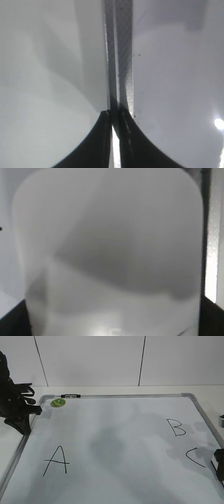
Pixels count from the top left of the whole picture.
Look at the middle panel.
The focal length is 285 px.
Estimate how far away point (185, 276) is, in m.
0.094
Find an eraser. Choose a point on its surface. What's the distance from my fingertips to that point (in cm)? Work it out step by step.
Where the fingertips would meet: pixel (114, 313), depth ≈ 12.1 cm
Eraser: pixel (110, 276), depth ≈ 9.4 cm
Forward = object depth − fingertip depth = 9.4 − 12.1 = -2.7 cm
Right of the fingertips ≈ -0.1 cm
Down from the fingertips ≈ -1.8 cm
Straight-line distance = √(forward² + right² + down²) = √((-2.7)² + (-0.1)² + (-1.8)²) = 3.2 cm
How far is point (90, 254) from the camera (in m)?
0.092
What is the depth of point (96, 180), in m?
0.086
